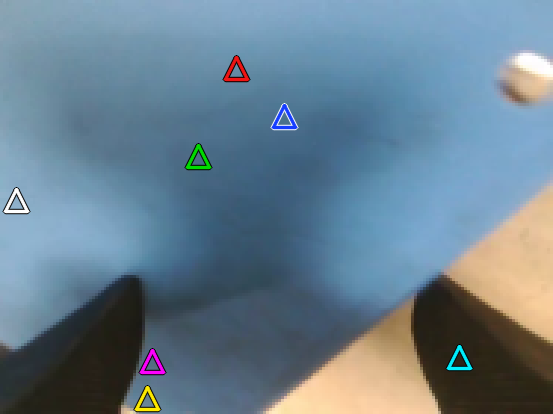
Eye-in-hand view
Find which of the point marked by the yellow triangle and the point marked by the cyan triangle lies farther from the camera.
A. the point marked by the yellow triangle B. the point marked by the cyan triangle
A.

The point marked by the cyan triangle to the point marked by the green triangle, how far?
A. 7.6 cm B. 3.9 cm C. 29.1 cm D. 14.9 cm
A.

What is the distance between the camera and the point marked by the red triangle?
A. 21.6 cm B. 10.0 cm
B.

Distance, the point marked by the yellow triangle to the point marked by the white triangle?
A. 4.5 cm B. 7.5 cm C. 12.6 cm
B.

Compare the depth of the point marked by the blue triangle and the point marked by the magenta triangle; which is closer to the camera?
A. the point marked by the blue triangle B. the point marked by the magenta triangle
A.

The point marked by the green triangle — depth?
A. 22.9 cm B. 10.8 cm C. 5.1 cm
B.

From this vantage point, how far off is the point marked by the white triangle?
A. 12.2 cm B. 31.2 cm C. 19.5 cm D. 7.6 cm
A.

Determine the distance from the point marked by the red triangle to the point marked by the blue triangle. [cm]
1.6 cm

